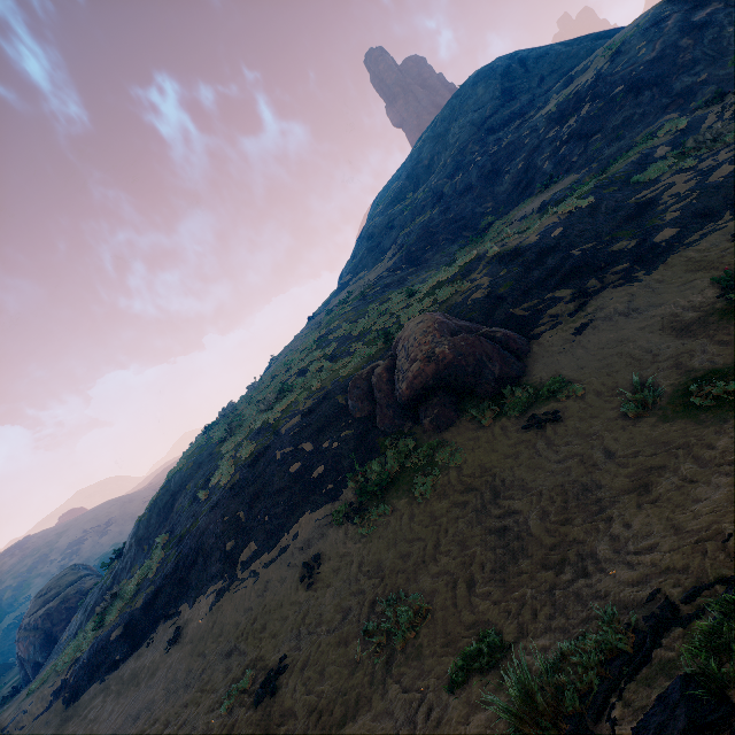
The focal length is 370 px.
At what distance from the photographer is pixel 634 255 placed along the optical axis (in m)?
10.7

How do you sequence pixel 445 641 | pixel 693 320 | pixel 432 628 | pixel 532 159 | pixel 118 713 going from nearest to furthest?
pixel 445 641 < pixel 432 628 < pixel 693 320 < pixel 118 713 < pixel 532 159

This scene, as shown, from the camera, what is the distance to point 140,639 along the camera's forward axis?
12156 millimetres

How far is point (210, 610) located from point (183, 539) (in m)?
4.82

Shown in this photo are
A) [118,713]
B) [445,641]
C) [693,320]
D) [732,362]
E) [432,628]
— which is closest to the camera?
[445,641]

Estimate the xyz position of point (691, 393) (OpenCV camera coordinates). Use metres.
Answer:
(4.80, 0.38, 5.43)

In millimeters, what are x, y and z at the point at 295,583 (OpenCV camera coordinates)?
(-1656, 4993, 8477)

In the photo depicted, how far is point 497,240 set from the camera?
17.3 metres

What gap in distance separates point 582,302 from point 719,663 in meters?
10.1

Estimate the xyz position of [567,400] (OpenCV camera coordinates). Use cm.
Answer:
(413, 68, 758)

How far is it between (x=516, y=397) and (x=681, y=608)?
6.39 m

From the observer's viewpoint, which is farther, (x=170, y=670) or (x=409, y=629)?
(x=170, y=670)

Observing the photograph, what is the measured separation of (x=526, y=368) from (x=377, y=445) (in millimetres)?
4682

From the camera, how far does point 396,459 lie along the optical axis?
9.75 m

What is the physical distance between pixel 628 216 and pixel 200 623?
713 inches

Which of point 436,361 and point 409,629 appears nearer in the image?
point 409,629

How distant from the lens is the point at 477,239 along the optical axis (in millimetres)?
22203

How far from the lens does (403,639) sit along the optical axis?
491cm

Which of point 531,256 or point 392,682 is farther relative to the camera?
point 531,256

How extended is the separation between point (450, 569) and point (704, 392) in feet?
14.6

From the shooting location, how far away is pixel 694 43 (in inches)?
698

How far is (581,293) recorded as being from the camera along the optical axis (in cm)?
1076

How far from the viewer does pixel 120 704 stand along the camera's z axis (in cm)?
951
